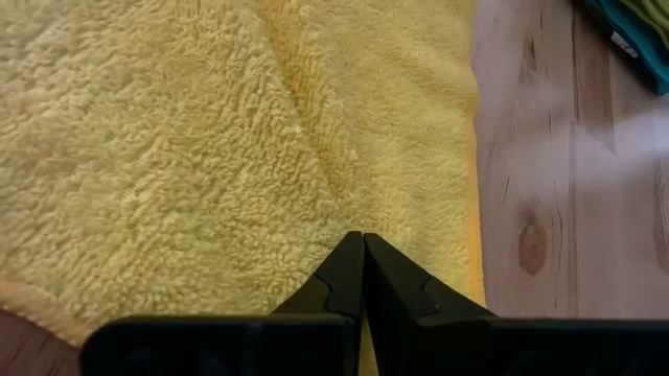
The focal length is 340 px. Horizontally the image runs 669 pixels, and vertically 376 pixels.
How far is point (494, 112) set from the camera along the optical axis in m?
0.171

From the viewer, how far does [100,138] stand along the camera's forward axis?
0.089 m

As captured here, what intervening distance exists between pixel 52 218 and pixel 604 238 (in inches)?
9.11

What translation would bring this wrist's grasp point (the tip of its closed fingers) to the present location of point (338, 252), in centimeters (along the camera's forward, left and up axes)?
(-2.2, 1.0, 0.3)

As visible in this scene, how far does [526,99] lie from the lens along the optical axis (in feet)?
0.616

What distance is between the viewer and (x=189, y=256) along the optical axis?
0.090 meters

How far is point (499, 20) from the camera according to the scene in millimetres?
203

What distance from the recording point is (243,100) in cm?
10.9

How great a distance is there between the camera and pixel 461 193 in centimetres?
13.5

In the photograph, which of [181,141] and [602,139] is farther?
[602,139]

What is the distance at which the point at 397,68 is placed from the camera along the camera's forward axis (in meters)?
0.145

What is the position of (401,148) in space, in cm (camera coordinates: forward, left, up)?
(13.1, -2.5, 1.6)

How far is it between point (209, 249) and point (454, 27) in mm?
159

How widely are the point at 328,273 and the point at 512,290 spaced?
97mm

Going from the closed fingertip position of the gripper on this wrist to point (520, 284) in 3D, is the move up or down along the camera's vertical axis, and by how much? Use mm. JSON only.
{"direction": "down", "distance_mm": 20}

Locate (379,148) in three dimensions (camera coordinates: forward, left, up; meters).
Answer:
(0.127, -0.016, 0.016)

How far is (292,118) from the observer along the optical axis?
0.115 meters

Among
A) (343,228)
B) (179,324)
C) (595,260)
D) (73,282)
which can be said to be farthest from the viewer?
(595,260)

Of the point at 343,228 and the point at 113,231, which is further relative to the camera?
the point at 343,228

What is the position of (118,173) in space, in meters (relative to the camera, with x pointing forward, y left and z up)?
(0.089, 0.058, 0.004)

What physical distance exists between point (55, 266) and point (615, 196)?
0.840 feet

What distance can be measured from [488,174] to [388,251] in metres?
0.087

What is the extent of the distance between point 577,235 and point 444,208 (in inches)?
3.49

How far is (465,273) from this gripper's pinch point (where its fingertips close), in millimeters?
41

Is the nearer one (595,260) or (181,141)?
(181,141)

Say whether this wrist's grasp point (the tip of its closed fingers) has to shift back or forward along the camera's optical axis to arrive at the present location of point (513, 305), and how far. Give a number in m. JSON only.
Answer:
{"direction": "forward", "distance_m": 0.024}

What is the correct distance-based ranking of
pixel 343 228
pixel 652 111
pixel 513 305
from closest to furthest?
pixel 343 228
pixel 513 305
pixel 652 111
